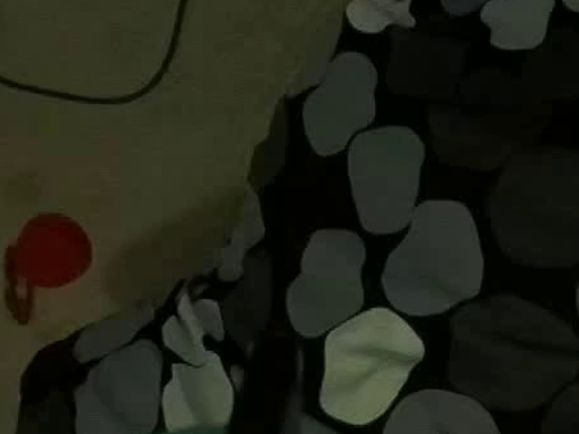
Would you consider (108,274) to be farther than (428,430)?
Yes

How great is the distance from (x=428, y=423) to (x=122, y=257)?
40.26 inches

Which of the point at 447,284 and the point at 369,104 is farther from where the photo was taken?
the point at 369,104

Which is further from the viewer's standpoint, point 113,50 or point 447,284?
point 113,50

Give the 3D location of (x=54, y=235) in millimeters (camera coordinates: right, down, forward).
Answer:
(-372, 32, 1548)

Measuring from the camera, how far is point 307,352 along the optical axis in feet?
2.14

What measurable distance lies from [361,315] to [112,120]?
906mm

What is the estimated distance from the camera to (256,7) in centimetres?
130.4

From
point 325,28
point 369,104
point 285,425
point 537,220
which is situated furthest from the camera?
point 325,28

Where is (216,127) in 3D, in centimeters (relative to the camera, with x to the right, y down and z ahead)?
(-10.4, -12.8, 139.6)

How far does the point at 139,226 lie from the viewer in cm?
150.6

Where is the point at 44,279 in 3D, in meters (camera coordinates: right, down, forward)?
(-0.399, 0.104, 1.586)

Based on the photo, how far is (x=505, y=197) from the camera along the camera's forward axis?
21.72 inches

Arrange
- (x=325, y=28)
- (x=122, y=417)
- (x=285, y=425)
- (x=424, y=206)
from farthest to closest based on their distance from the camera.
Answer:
(x=325, y=28) > (x=122, y=417) > (x=424, y=206) > (x=285, y=425)

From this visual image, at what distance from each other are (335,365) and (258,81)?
0.78 m

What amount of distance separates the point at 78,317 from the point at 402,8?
107.8 centimetres

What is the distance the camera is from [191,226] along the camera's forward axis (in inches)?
58.19

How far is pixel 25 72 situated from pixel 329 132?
88.3cm

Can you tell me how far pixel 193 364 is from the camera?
0.77 meters

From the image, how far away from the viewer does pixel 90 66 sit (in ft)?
4.66

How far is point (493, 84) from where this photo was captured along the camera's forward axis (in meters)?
0.57

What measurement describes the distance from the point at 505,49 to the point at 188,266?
3.277ft

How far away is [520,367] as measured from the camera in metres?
0.55
